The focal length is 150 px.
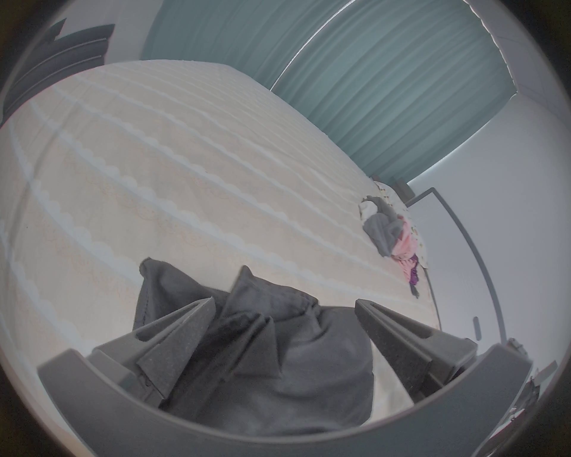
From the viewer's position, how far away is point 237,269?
0.536 ft

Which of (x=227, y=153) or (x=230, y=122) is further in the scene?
(x=230, y=122)

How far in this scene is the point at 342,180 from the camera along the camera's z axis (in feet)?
1.943

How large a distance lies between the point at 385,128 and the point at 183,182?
1705 mm

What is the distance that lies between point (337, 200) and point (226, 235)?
356mm

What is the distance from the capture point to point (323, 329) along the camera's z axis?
0.510ft

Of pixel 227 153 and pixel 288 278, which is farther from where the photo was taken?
pixel 227 153

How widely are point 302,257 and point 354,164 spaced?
3.674ft

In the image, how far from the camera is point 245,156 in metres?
0.276

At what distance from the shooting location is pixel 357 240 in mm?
391

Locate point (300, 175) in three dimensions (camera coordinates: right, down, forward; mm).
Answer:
(38, -132, 371)

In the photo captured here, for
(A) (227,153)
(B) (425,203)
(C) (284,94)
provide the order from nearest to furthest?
(A) (227,153)
(C) (284,94)
(B) (425,203)

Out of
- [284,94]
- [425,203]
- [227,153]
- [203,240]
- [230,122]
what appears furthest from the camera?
[425,203]

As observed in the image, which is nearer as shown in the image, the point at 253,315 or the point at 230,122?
the point at 253,315

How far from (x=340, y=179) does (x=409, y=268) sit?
497 millimetres

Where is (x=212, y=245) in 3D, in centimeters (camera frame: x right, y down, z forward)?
(-8.0, 1.8, 15.9)

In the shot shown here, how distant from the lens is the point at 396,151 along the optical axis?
1286 millimetres

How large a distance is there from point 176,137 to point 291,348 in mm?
330

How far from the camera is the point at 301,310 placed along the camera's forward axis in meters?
0.165

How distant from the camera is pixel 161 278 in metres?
0.098

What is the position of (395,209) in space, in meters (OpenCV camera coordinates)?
(0.821, -0.146, 1.007)

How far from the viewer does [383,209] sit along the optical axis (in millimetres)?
521

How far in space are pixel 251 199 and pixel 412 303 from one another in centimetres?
70.3
